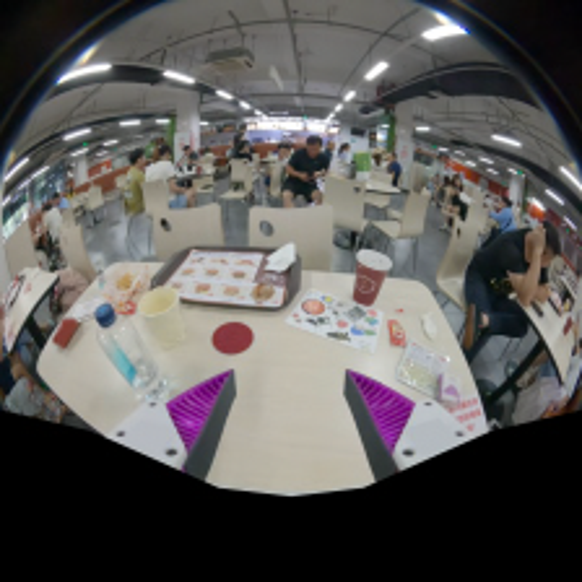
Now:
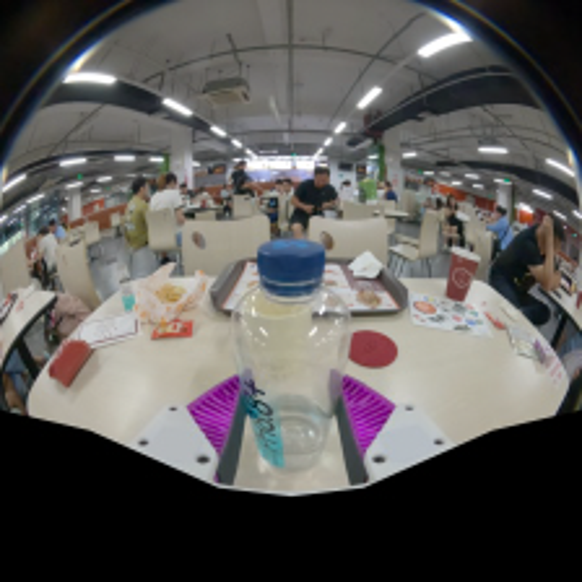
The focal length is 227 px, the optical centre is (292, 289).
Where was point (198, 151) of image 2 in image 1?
[206, 112]
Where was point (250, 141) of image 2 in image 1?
[260, 103]
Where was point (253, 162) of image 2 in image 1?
[263, 122]
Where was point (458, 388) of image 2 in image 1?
[282, 391]
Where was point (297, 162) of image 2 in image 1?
[308, 124]
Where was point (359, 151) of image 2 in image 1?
[372, 119]
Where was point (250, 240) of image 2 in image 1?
[204, 227]
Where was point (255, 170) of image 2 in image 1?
[266, 130]
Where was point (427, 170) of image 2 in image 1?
[441, 146]
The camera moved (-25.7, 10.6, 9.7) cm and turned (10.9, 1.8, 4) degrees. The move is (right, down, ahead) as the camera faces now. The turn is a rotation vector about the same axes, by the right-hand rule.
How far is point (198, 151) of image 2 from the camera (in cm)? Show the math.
In image 1: (206, 112)
Lens distortion: too large to triangulate
Depth by eye ≈ 601.7 cm
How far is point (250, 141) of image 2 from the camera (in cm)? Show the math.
In image 1: (260, 103)
Lens distortion: too large to triangulate
Depth by eye ≈ 611.0 cm
